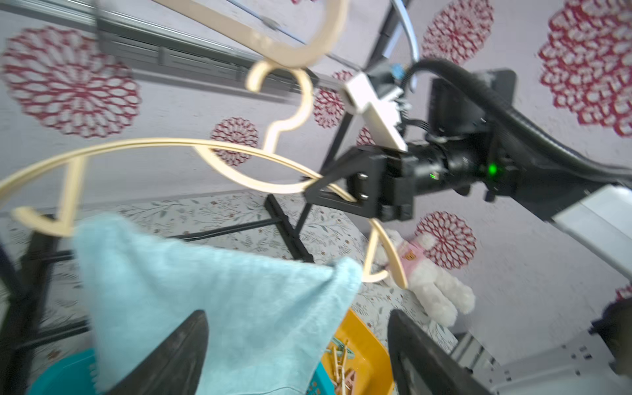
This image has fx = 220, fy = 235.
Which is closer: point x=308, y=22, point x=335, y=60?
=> Point x=308, y=22.
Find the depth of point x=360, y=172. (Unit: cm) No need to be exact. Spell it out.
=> Twenty-two centimetres.
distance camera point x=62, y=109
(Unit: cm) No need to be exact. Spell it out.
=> Forty-nine centimetres.
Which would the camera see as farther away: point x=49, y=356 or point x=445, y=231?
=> Point x=445, y=231.
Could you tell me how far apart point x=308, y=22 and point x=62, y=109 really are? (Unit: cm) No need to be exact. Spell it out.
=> Sixty-one centimetres.
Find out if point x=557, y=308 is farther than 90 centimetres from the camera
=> No.
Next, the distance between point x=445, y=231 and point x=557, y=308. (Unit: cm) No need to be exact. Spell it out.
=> Twenty-seven centimetres.
